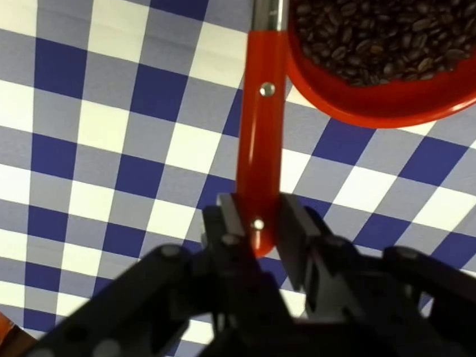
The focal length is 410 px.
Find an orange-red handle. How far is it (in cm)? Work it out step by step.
Location: (265, 72)
Edges: (239, 142), (281, 144)
Size in pixels = √((281 - 239)² + (144 - 142)²) = 42 px
Real size ≈ 1.6 cm
Distance from the camera = focal length · real size / size in pixels = 410 · 1.6 / 42 = 15.6 cm
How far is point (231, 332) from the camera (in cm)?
9.4
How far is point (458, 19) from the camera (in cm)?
26.6
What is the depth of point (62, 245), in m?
0.456
